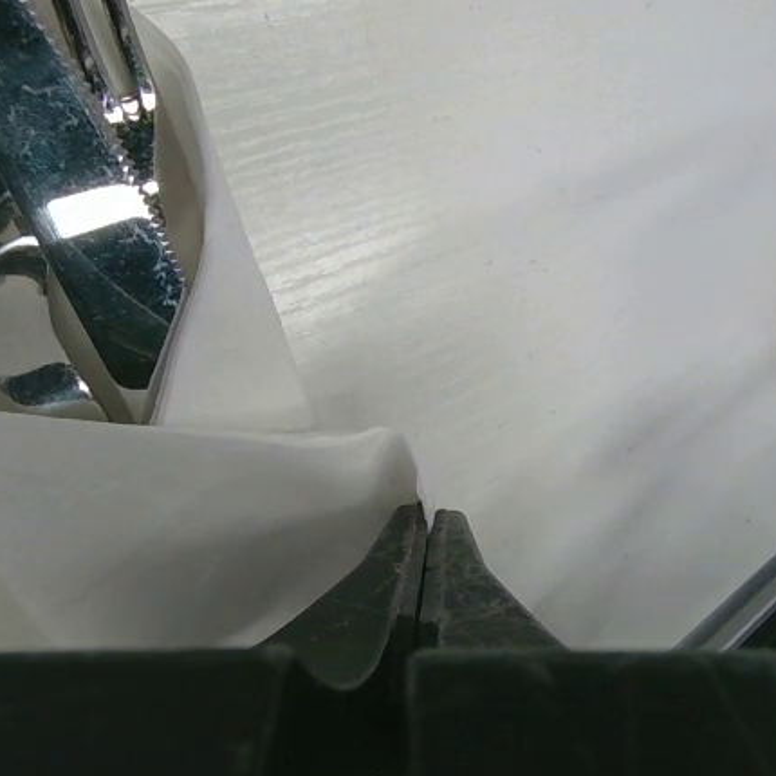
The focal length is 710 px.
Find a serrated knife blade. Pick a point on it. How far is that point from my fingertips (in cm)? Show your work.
Where the fingertips would meet: pixel (432, 520), depth ≈ 14.9 cm
Serrated knife blade: pixel (51, 145), depth ≈ 10.3 cm
Ahead = object depth − fingertip depth = 10.3 − 14.9 = -4.6 cm
Right of the fingertips ≈ -5.4 cm
Down from the fingertips ≈ -6.0 cm
Distance = √(ahead² + right² + down²) = √((-4.6)² + (-5.4)² + (-6.0)²) = 9.3 cm
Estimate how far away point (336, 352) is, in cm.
15.5
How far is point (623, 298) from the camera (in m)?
0.215
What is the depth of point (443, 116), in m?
0.152
